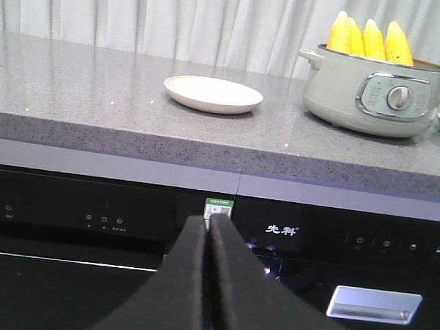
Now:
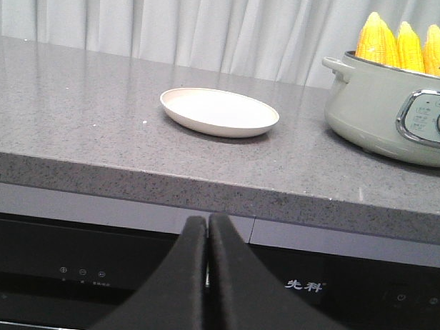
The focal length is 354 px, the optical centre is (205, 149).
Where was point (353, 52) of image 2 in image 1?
[325, 45]
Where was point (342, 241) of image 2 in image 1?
[309, 192]
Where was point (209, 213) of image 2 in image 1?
[204, 168]
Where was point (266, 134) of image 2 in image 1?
[252, 112]
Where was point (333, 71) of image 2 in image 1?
[309, 61]
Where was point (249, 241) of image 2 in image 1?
[237, 192]
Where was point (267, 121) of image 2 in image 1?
[252, 101]
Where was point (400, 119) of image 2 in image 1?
[358, 98]
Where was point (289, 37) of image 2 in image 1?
[276, 34]
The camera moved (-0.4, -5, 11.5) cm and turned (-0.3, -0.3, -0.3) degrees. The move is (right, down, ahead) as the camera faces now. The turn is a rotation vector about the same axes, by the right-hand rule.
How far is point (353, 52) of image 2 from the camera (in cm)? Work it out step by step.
In image 1: (325, 45)
Lens distortion: small
Corrected for the turn = (325, 45) rotated by (0.3, 0.3, 0.3) degrees = (328, 43)
Disparity in x = 328 - 353 = -25 px
Pixels from centre = 328 - 205 = 123 px
Depth = (focal length * move right - pixels from centre * move ahead) / disparity = (354 * (-0.4) - 123 * 11.5) / (-25) = (-141.6 - 1414.5) / (-25) = -1556.1 / (-25) = 62.2 cm
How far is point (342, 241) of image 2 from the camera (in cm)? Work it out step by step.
In image 1: (309, 192)
Lens distortion: small
Corrected for the turn = (309, 192) rotated by (0.3, 0.3, 0.3) degrees = (311, 191)
Disparity in y = 191 - 241 = -50 px
Pixels from centre = 191 - 149 = 42 px
Depth = (focal length * move down - pixels from centre * move ahead) / disparity = (354 * (-5) - 42 * 11.5) / (-50) = (-1770 - 483) / (-50) = -2253 / (-50) = 45.1 cm
